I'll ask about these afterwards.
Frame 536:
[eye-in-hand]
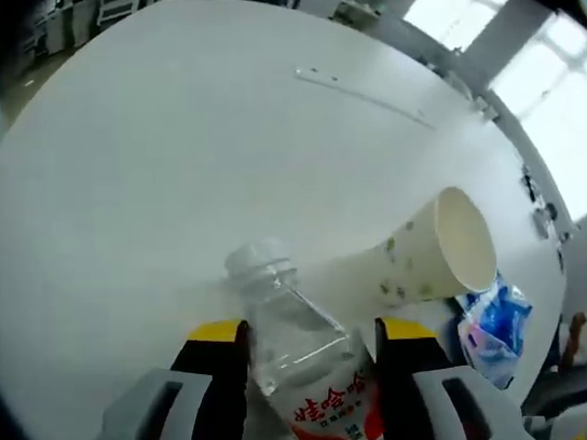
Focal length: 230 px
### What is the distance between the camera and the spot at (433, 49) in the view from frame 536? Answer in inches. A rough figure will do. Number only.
54

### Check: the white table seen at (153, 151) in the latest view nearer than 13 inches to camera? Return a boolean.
true

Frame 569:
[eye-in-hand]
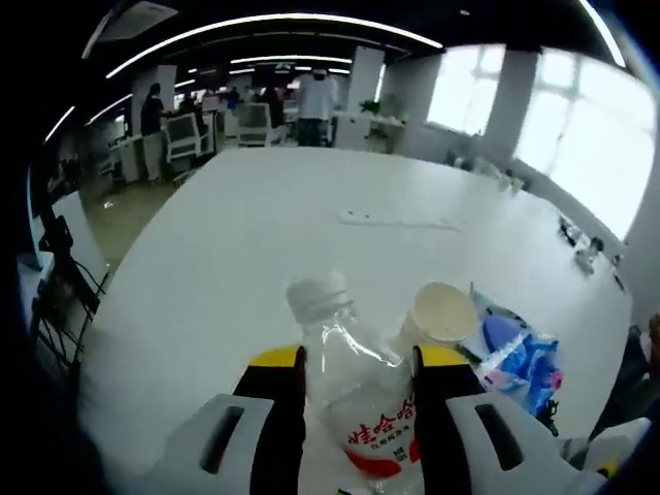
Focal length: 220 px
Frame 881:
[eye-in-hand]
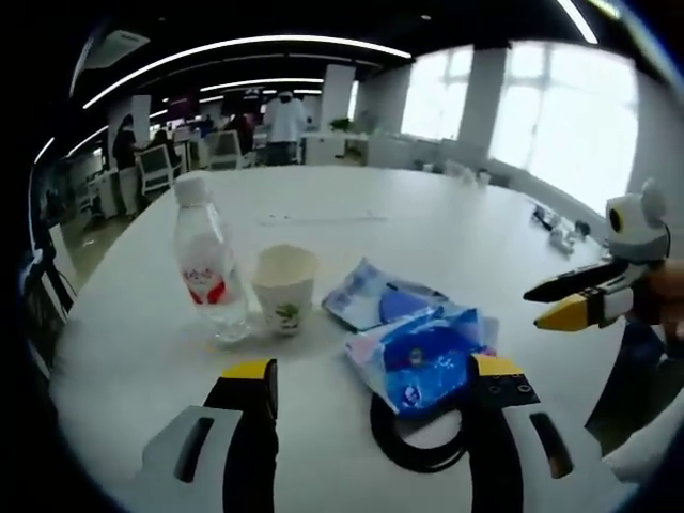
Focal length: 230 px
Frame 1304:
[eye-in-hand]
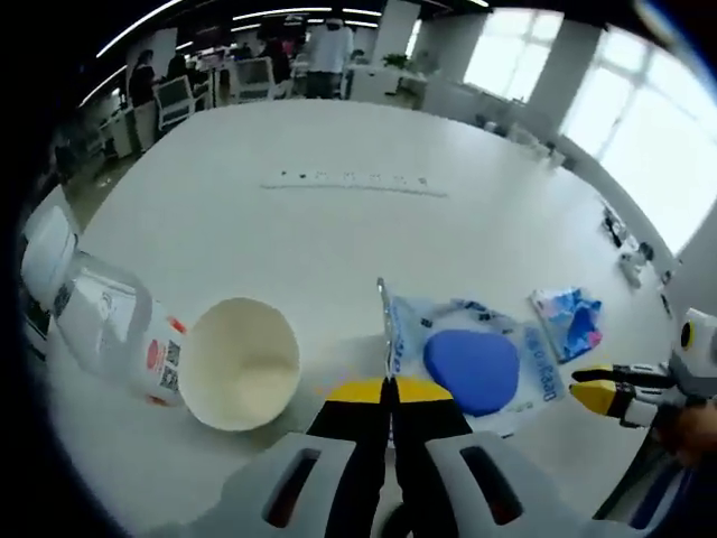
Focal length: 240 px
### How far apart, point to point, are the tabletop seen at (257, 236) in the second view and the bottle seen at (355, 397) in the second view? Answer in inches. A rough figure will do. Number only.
13

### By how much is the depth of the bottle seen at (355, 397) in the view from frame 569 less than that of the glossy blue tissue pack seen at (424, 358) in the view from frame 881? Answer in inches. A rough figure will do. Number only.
4

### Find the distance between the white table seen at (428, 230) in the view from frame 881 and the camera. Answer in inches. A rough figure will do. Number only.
20

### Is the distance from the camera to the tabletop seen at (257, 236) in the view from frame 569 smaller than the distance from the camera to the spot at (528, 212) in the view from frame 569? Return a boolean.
true

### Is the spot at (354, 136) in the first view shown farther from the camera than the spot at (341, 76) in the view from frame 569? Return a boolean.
false

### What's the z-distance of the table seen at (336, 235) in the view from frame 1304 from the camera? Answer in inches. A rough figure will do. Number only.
10

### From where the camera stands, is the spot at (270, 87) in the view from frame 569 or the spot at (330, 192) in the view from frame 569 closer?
spot at (330, 192) in the view from frame 569

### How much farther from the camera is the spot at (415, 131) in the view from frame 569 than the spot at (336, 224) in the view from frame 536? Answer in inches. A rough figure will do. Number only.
62

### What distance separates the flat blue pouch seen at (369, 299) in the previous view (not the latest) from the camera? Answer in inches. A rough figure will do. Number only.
11

